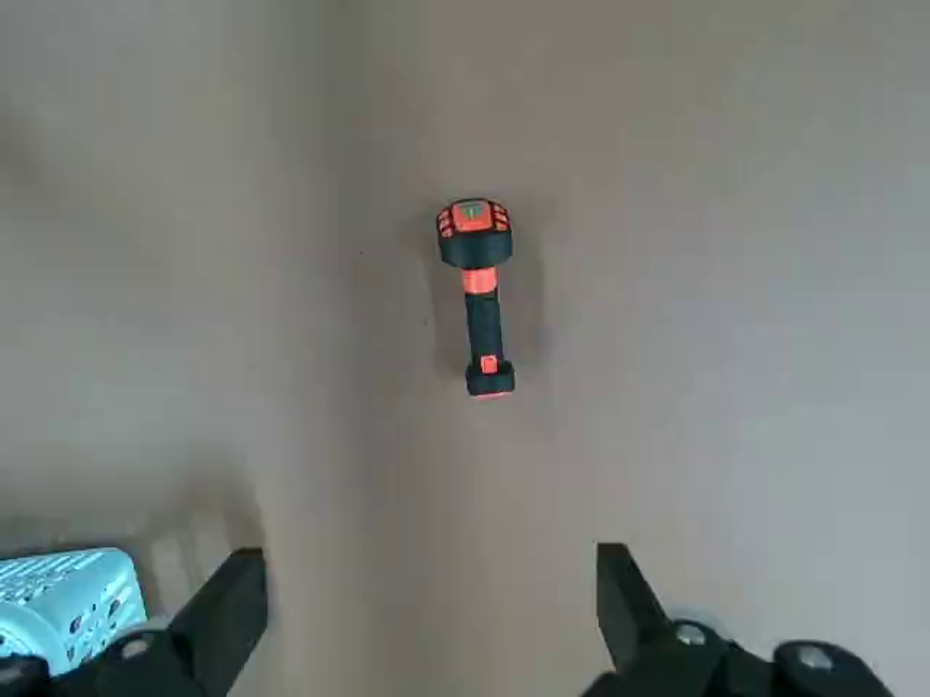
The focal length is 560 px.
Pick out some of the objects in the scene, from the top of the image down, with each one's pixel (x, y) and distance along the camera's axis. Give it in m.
- black and orange flashlight: [474, 235], 0.503 m
- light blue plastic basket: [63, 609], 0.533 m

